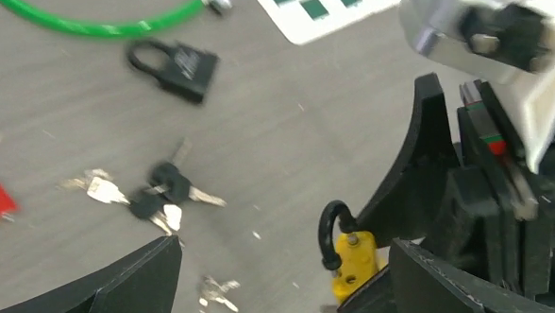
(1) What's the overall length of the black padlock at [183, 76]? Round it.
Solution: 0.09 m
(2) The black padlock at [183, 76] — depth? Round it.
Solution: 0.41 m
